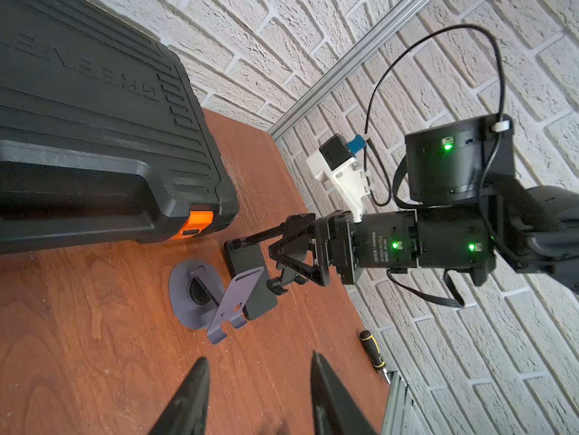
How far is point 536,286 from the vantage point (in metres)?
0.534

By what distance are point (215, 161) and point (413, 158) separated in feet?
0.753

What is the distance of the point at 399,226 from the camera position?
0.865 ft

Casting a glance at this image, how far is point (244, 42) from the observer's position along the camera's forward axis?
0.480 m

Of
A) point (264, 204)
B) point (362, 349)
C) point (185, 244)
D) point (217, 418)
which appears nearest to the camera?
point (217, 418)

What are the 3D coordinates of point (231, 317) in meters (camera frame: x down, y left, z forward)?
(0.114, 0.073, 0.288)

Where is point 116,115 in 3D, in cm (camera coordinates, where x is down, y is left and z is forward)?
(-9.6, 17.4, 22.9)

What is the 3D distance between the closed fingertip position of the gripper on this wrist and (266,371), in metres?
0.277

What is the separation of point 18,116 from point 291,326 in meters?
0.403

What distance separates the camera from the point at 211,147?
329 mm

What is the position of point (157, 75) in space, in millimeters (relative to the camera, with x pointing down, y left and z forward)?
(-176, 176, 311)

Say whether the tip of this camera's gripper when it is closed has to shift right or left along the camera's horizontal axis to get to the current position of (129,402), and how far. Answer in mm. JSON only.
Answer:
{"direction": "left", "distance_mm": 130}

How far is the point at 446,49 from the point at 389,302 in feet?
1.854

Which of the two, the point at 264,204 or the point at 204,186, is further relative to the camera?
the point at 264,204

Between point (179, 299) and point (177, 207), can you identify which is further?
point (179, 299)

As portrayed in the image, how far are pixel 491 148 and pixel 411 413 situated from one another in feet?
2.082

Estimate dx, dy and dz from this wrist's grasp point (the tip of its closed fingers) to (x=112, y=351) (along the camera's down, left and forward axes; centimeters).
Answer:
(6.1, 15.1, 10.8)

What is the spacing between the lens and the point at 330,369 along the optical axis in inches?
3.24

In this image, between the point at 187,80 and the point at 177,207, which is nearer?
the point at 177,207

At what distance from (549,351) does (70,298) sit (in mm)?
789

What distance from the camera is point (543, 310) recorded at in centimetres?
53.0

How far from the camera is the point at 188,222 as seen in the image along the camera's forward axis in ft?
0.863

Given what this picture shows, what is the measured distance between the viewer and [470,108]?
573 millimetres

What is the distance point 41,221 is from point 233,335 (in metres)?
0.235

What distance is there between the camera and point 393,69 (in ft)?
2.091

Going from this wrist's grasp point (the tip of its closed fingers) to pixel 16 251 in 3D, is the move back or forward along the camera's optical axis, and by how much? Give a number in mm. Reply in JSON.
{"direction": "forward", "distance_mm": 61}

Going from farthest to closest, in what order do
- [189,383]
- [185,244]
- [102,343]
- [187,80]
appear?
[187,80] → [185,244] → [102,343] → [189,383]
